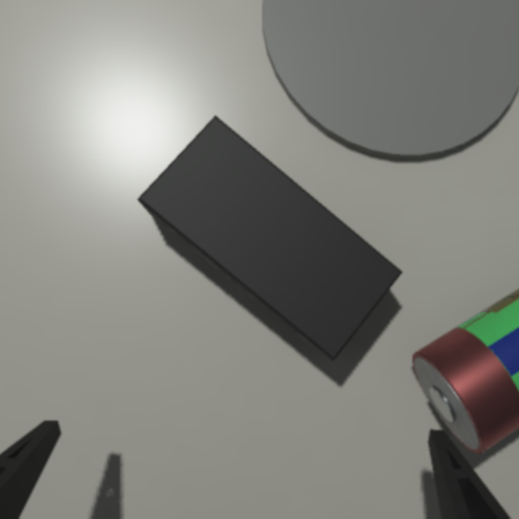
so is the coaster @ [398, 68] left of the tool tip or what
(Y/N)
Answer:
N.
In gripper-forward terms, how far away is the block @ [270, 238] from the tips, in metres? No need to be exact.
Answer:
It's 0.04 m.
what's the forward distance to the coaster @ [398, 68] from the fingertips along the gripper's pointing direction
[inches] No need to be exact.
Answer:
About 4 in, forward only.
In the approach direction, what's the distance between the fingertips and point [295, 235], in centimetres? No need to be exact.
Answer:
Approx. 4 cm.
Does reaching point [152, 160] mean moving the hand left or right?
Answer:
I'd say left.
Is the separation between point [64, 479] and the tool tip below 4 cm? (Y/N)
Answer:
N.
